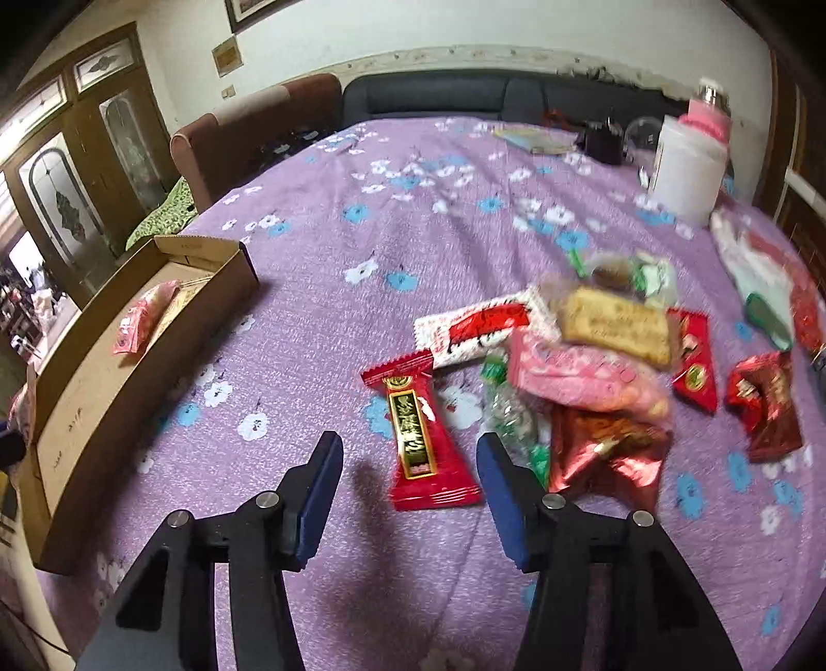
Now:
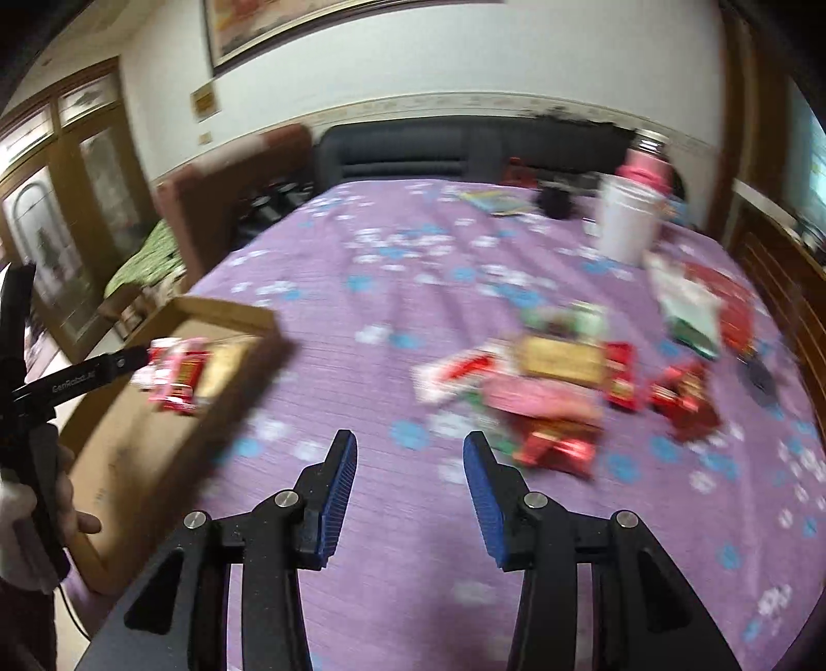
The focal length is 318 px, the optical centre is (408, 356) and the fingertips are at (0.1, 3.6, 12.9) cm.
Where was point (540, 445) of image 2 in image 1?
[586, 457]
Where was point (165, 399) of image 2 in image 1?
[126, 351]
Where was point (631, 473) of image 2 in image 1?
[698, 502]
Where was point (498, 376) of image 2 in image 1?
[529, 338]
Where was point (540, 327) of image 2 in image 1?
[588, 274]
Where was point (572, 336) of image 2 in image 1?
[630, 294]
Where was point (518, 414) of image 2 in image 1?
[555, 402]
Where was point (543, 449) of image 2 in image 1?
[589, 465]
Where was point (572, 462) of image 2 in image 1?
[629, 490]
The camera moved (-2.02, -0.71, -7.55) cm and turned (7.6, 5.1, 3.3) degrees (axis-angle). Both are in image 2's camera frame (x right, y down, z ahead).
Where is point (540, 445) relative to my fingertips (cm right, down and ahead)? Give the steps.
In image 1: (586, 457)
Lens distortion: significant, but it mostly cancels in the depth
Without the rotation = (586, 457) rotated by (-7.6, -5.1, -3.3) degrees = (565, 490)
Parallax in y = 490 - 445 = 45 px
Pixels from centre = 490 - 356 = 134 px
Depth = (focal length × move down - pixels from centre × move ahead) / parallax = (318 × (-0.71) - 134 × (-7.55)) / 45 = (-225.78 - (-1011.7)) / 45 = 785.92 / 45 = 17.5 cm
Right of the camera ≈ 7.9 cm
Down from the camera ≈ 5.3 cm
From the fingertips = (right, down, depth) - fingertips = (7.9, 5.3, 17.5) - (0.1, 3.6, 12.9) = (7.8, 1.7, 4.6) cm
Between the fingers? no
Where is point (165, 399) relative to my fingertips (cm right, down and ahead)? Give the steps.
In image 1: (126, 351)
Lens distortion: too large to triangulate
Depth by eye ≈ 23.3 cm
Right of the camera ≈ -22.9 cm
Down from the camera ≈ 4.1 cm
From the fingertips = (right, down, depth) - fingertips = (-22.9, 4.1, 23.3) - (0.1, 3.6, 12.9) = (-23.0, 0.5, 10.4) cm
Between the fingers? no
